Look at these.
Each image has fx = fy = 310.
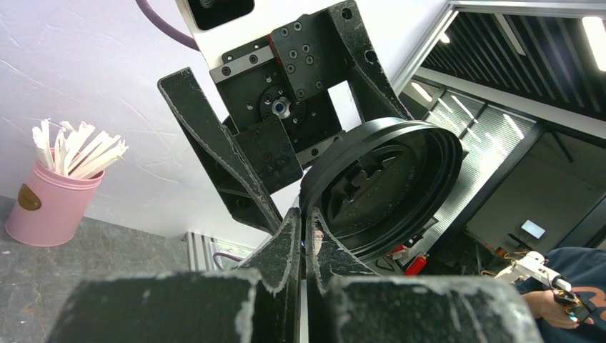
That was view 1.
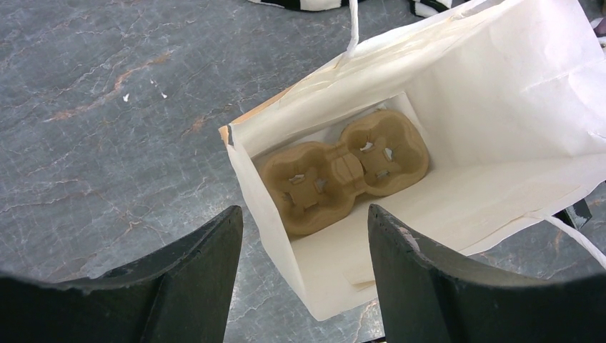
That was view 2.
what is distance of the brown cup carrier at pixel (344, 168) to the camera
37.9 centimetres
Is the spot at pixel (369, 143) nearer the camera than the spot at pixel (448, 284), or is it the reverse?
the spot at pixel (448, 284)
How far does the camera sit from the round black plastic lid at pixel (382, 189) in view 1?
17.4 centimetres
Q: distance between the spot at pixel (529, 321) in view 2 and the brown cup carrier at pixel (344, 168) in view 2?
33.4 centimetres
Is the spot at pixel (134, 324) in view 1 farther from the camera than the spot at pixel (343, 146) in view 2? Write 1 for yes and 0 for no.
0
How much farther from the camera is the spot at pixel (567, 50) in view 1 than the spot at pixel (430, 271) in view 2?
268.9 centimetres
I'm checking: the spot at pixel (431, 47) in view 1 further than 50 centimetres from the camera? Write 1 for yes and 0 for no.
1
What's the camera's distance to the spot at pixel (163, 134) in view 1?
71.1 centimetres
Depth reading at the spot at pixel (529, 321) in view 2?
4.6 centimetres
